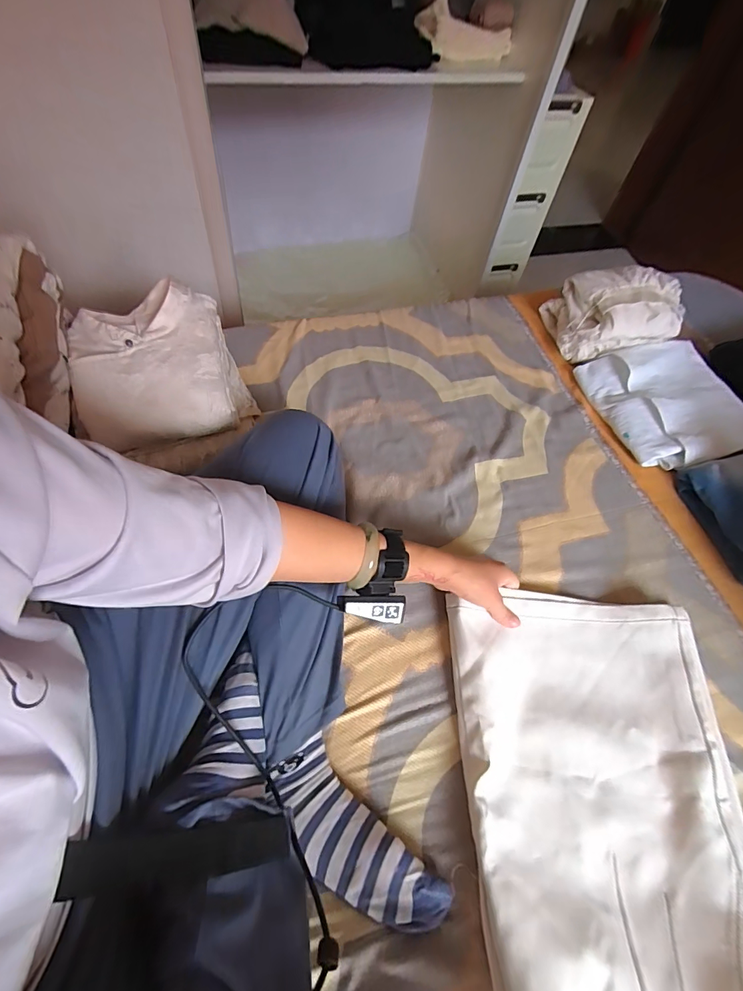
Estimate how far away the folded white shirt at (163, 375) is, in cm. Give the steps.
Edges: (74, 417), (233, 358)
Physical span: about 24.4 cm
Apparent span = sqrt((233 - 74)^2 + (417 - 358)^2) = 170 px
Focal length: about 420 px
Distance from the camera = focal length * physical span / apparent span = 420 * 24.4 / 170 = 60.3 cm
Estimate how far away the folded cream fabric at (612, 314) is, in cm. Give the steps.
Edges: (544, 325), (681, 288)
Physical span: about 26.5 cm
Apparent span = sqrt((681 - 544)^2 + (325 - 288)^2) = 142 px
Distance from the camera = focal length * physical span / apparent span = 420 * 26.5 / 142 = 78.4 cm
